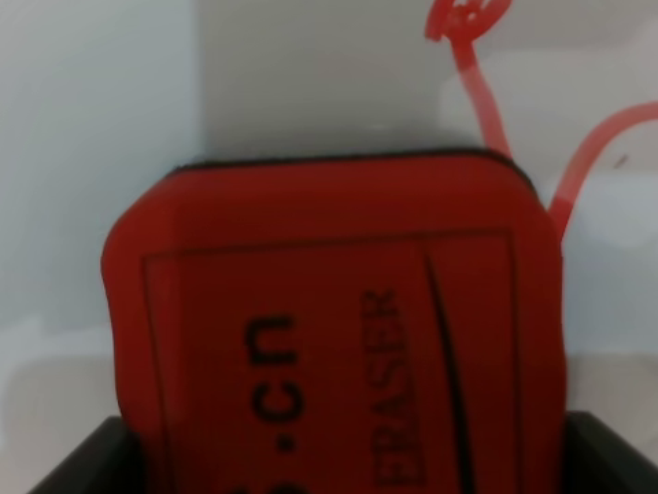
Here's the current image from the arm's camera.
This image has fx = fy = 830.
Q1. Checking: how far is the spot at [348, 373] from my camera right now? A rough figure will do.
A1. 100 mm

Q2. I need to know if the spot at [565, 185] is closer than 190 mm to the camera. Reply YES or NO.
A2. YES

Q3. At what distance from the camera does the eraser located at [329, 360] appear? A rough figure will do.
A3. 100 mm

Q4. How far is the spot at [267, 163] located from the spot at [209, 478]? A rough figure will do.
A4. 39 mm

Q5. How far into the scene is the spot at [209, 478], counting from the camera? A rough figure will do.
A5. 102 mm

